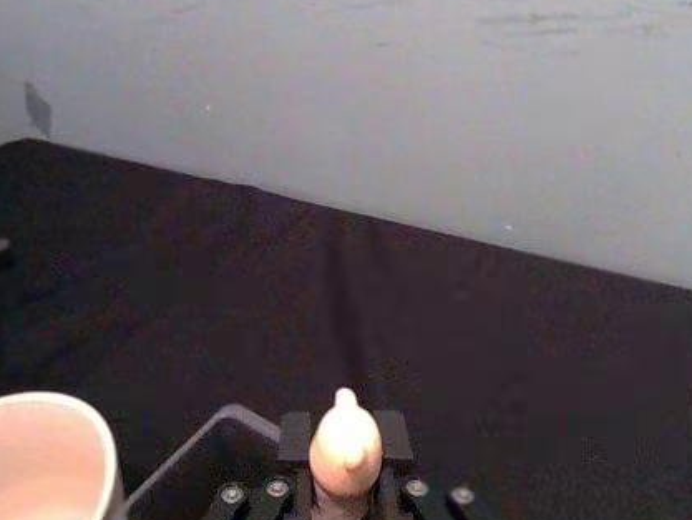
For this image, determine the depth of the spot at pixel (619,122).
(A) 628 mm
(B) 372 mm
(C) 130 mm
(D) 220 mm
(B)
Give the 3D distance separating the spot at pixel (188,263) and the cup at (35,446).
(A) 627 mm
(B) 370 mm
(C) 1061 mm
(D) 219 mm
(D)
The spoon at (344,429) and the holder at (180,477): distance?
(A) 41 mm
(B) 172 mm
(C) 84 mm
(C)
